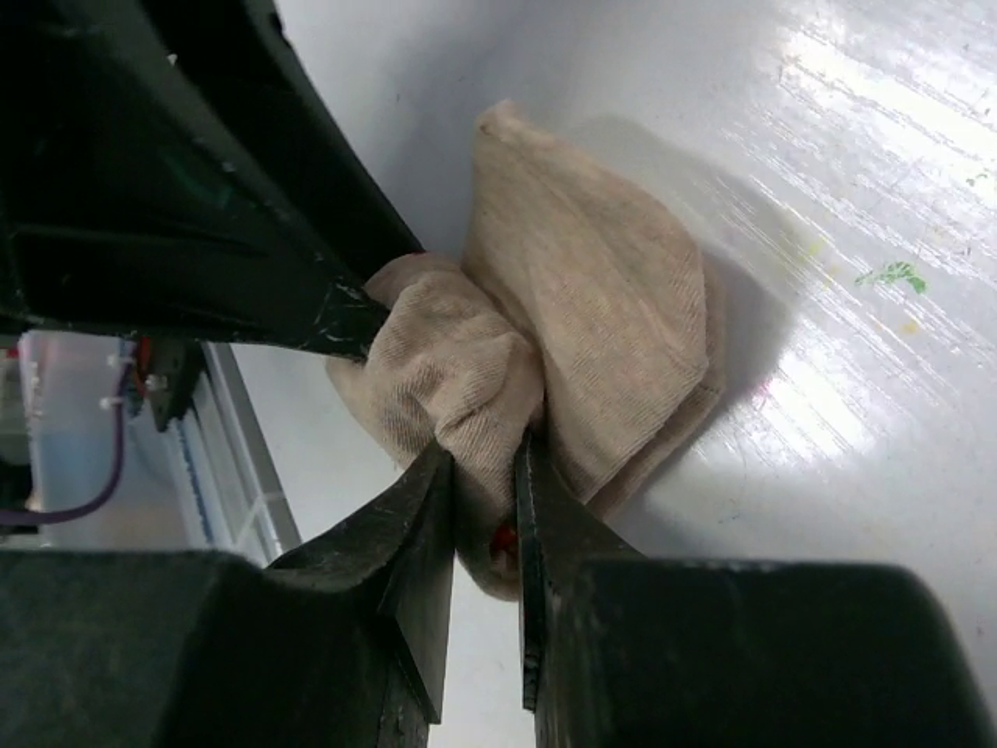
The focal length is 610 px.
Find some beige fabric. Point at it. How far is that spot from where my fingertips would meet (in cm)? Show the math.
Where the fingertips would meet: at (489, 446), depth ~ 14.9 cm
Beige fabric: at (600, 312), depth ~ 12.6 cm
Forward = object depth - fingertip depth = 12.6 - 14.9 = -2.3 cm
Right of the fingertips ~ 2.4 cm
Down from the fingertips ~ -3.0 cm
Total distance = sqrt(forward**2 + right**2 + down**2) = sqrt((-2.3)**2 + 2.4**2 + (-3.0)**2) = 4.5 cm
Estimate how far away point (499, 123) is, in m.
0.138
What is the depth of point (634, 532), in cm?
13.9
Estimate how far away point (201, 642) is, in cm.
3.4
